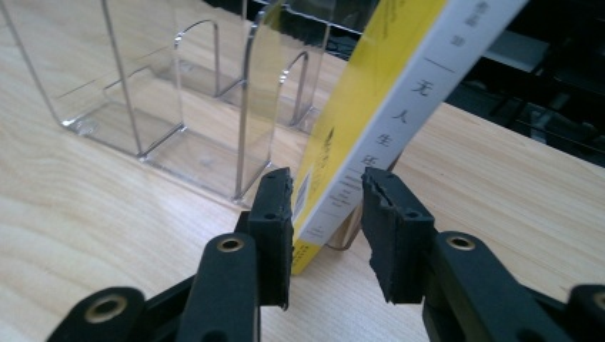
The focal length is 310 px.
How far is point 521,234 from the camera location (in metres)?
0.241

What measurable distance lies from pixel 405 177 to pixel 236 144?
0.479ft

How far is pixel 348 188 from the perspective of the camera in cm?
12.3

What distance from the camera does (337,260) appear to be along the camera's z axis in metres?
0.200

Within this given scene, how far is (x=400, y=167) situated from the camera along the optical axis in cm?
27.4

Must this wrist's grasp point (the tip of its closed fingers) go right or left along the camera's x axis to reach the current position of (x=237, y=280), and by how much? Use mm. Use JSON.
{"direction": "left", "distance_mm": 21}

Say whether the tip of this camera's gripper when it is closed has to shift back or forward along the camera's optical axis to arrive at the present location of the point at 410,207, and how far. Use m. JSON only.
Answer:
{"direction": "back", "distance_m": 0.037}

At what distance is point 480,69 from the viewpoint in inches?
73.01

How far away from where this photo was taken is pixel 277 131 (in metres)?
0.277

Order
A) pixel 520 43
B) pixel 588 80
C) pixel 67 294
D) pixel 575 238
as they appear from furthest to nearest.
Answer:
pixel 520 43
pixel 588 80
pixel 575 238
pixel 67 294

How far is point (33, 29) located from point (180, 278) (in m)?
0.205

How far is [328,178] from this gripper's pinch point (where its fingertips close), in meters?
0.020

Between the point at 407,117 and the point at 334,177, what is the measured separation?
1.50 inches

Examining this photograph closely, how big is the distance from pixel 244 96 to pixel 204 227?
9.3 centimetres

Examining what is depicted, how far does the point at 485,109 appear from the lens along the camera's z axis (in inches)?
67.84

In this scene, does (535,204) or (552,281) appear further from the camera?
(535,204)

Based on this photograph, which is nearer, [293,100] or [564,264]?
[564,264]

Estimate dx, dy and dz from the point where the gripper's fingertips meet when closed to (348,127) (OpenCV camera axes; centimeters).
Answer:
(1.1, -2.5, 1.7)

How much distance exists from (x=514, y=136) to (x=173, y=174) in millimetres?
353

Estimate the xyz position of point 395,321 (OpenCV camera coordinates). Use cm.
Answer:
(5.4, 8.7, 17.8)

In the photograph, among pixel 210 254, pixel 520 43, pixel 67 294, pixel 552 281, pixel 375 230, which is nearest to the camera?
pixel 210 254

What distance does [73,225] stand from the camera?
0.611ft

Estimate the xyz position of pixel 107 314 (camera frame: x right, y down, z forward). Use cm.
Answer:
(-3.3, 2.5, 5.3)

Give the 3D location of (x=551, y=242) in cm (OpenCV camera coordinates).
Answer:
(19.4, 5.6, 24.0)

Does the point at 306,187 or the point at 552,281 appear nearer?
the point at 306,187

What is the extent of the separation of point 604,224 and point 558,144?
5.235ft

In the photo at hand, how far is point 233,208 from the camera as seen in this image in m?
0.214
